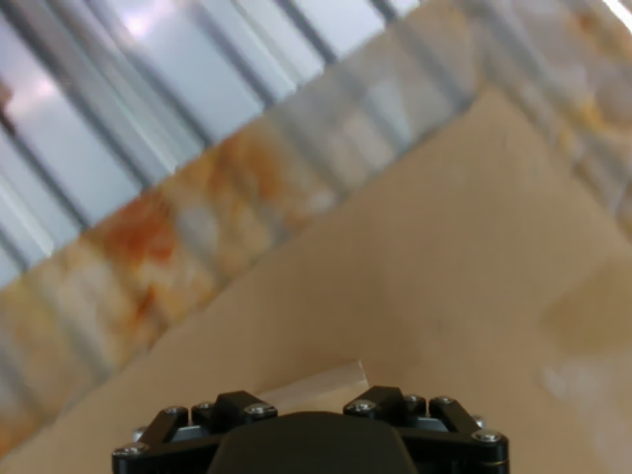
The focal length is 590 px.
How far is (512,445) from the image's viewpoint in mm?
298

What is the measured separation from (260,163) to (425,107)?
0.093 meters

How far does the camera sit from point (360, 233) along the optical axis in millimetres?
309

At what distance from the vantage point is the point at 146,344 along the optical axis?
311mm

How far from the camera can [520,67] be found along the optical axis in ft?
1.037

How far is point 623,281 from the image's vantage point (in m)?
0.304

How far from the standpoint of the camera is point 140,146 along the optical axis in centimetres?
32.1

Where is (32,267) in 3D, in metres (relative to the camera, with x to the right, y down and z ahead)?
(-0.150, 0.016, 0.316)

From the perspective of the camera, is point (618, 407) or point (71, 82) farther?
point (71, 82)

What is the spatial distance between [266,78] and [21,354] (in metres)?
0.195

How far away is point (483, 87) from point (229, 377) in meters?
0.201

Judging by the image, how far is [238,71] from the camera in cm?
32.2

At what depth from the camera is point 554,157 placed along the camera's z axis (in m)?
0.310

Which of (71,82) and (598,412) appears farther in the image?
(71,82)

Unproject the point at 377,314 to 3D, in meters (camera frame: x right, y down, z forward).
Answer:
(0.032, 0.040, 0.305)

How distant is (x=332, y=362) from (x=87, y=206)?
0.155 meters

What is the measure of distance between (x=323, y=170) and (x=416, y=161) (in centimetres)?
4.9

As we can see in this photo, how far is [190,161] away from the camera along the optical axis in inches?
12.52

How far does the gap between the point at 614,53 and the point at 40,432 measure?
359mm

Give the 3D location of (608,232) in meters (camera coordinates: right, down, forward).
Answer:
(0.150, -0.002, 0.306)
